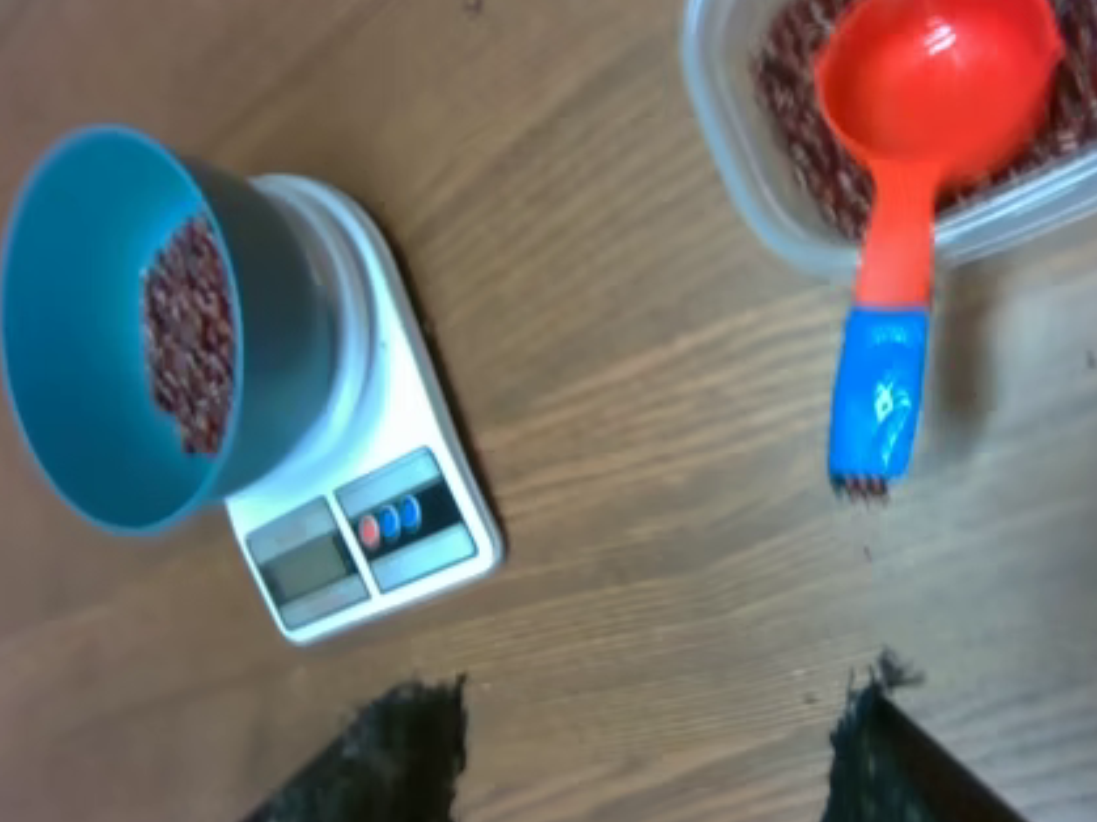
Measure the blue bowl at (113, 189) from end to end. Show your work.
True span ≈ 16.4 cm
Opposite edges: (54, 147), (241, 486)
Span in pixels = √((241 - 54)² + (486 - 147)²) = 387 px
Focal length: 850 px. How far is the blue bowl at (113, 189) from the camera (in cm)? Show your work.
Distance from the camera = focal length · true span / span in pixels = 850 · 16.4 / 387 = 36.0 cm
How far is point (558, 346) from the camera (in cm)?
37.4
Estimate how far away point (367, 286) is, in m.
0.387
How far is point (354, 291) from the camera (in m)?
0.377
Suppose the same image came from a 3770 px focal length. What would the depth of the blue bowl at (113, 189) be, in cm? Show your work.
Distance from the camera = focal length · true span / span in pixels = 3770 · 16.4 / 387 = 159.8 cm
